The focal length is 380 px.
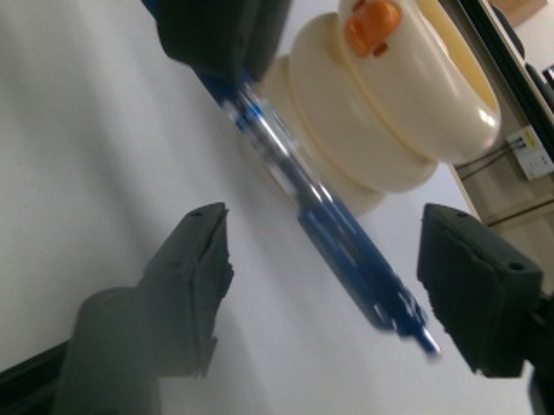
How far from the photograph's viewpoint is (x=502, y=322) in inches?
2.71

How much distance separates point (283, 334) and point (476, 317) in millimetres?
97

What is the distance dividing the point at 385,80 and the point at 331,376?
0.13 metres

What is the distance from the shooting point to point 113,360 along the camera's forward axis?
0.167 feet

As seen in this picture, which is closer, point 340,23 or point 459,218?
point 459,218

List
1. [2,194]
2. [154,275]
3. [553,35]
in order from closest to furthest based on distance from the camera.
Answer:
[154,275]
[2,194]
[553,35]

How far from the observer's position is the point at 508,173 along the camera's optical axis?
4.391 ft

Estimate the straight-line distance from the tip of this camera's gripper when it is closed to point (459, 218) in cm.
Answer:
3.9

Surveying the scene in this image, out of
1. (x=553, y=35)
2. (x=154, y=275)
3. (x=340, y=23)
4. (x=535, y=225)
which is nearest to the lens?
(x=154, y=275)

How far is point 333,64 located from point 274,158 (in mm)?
76

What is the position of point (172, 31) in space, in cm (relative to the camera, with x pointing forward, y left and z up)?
(9.2, 2.5, 4.3)

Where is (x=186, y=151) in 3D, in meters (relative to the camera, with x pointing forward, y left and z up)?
(0.166, 0.040, 0.025)

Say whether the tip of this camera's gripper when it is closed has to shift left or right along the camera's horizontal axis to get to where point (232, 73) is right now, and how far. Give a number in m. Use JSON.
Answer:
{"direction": "left", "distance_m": 0.024}

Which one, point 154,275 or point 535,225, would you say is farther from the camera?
point 535,225

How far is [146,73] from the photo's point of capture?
17.1 cm

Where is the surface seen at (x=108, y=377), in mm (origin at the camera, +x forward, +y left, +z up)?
(48, 21, -22)

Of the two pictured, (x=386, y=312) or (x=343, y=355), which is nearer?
(x=386, y=312)

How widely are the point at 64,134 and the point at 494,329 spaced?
0.14m

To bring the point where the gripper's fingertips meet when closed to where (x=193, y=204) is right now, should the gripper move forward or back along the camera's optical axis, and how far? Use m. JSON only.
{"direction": "forward", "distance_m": 0.044}

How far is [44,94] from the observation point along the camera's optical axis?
13.4 cm

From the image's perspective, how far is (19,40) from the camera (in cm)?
13.7

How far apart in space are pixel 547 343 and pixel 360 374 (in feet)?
0.43

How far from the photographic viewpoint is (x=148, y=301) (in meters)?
0.07

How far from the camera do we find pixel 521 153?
4.245 ft

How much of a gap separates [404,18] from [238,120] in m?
0.08

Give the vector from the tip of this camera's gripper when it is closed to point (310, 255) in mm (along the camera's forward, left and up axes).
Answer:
(80, -4, -18)

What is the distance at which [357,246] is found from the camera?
10.1 centimetres
